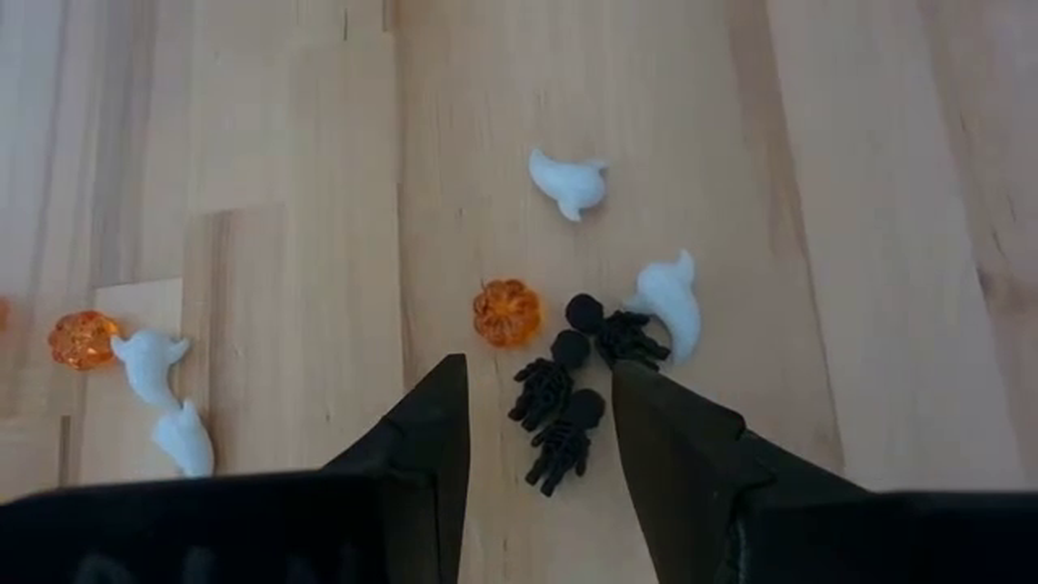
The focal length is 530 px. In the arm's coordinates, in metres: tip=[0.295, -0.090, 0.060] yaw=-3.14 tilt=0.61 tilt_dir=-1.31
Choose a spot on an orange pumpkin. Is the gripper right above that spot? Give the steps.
Orange pumpkin: pixel (505, 312)
Where the gripper would land: (587, 400)
Error right in the picture ≈ -0.026 m
Error up in the picture ≈ 0.029 m
Picture right, in the arm's axes = (cos(yaw), sin(yaw)) = (cos(-3.14), sin(-3.14)) = (-1.000, -0.002)
Picture up, in the arm's axes = (-sin(yaw), cos(yaw)) = (0.002, -1.000)
Move = error right × picture right + error up × picture up = -0.026 × (-1.000, -0.002) + 0.029 × (0.002, -1.000) = (0.026, -0.029) m
New position = tip + move = (0.295, -0.090) + (0.026, -0.029) = (0.321, -0.119) m
Distance to move = √(0.026² + (-0.029)²) = 0.039 m
Lined up (within 0.02 m)? 0.039 ≥ 0.02, so no
